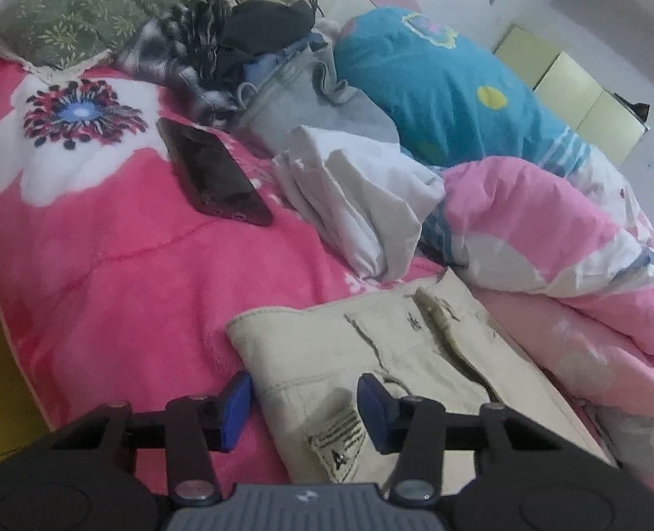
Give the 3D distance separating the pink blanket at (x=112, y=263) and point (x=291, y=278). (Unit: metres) 0.118 metres
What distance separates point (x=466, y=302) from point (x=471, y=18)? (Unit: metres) 1.902 metres
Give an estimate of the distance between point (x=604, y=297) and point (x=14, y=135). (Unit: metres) 0.686 metres
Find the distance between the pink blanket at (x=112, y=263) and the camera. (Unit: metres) 0.179 metres
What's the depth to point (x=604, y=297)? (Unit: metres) 0.398 metres
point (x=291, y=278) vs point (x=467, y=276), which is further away point (x=467, y=276)
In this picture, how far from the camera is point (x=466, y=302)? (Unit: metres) 0.435 metres
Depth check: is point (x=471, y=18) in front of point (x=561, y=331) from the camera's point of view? no
